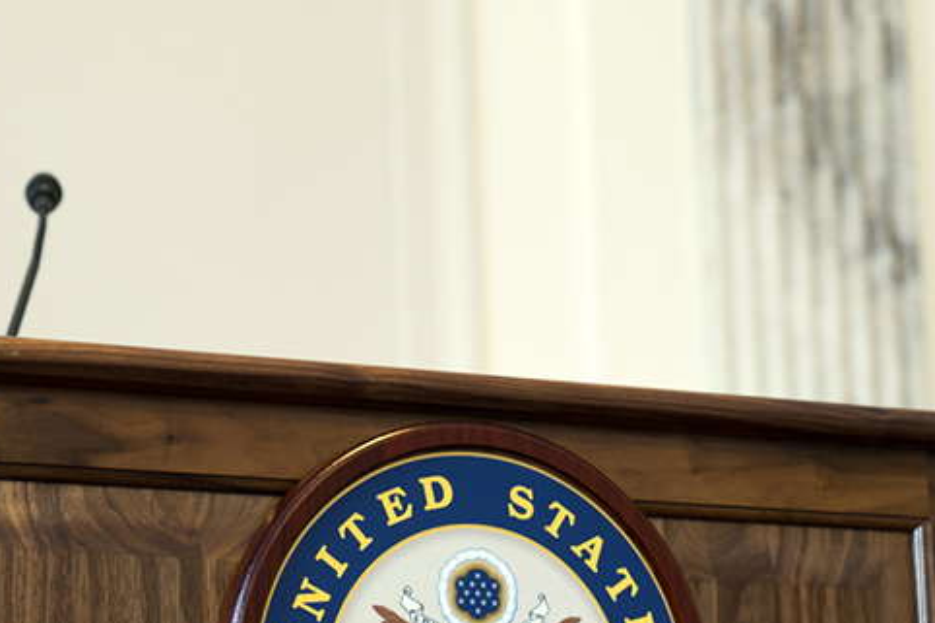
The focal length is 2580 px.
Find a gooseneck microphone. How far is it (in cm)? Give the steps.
Pixel: (43, 206)
Edges: (12, 336), (47, 173)
Apparent size = sqrt((47 - 12)^2 + (336 - 173)^2) = 167 px
Physical size ≈ 13.0 cm
Depth = focal length * physical size / apparent size = 2580 * 13.0 / 167 = 200.8 cm
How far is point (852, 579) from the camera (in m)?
1.731
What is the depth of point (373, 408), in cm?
159.0
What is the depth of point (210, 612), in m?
1.539
